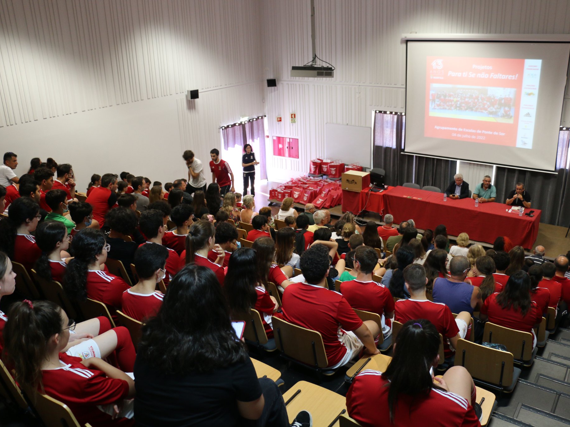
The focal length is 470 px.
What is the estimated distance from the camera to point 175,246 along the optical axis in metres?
5.21

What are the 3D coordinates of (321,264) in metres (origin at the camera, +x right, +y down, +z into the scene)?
(0.26, 0.36, 3.28)

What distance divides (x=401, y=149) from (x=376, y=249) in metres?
5.96

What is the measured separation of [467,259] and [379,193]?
243 inches

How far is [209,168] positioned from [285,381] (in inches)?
384

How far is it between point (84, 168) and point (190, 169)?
6.93 ft

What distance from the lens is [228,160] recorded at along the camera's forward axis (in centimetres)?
1320

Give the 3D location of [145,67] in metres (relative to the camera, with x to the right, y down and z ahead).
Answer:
(-3.13, -3.28, 10.58)

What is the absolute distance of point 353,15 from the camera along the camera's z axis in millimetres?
11695

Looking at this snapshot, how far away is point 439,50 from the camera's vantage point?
10.5 meters

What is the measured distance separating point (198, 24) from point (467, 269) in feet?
31.7

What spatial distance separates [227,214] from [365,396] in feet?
14.7

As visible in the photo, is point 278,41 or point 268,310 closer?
point 268,310

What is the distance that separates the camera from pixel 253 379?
1.78 meters

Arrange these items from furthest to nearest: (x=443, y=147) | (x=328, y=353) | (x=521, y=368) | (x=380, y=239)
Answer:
(x=443, y=147)
(x=380, y=239)
(x=521, y=368)
(x=328, y=353)

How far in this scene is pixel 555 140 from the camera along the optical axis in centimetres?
956

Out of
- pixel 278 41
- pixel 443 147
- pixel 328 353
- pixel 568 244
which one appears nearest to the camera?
pixel 328 353

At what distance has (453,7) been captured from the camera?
33.4 ft

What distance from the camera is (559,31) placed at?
910 centimetres

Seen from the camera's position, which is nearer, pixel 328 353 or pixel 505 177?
pixel 328 353

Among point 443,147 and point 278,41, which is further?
point 278,41

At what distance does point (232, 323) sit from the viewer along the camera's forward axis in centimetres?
223

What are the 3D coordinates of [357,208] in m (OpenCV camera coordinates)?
(1.69, -0.11, 10.86)
